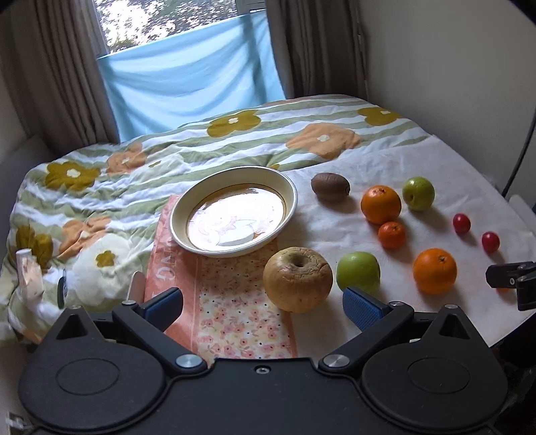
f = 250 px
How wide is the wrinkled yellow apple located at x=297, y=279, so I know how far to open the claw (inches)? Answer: Just about 2.7 inches.
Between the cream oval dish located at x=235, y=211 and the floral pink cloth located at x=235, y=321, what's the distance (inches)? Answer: About 7.3 inches.
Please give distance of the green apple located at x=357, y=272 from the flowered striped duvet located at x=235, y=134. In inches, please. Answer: Around 37.7 inches, point to point.
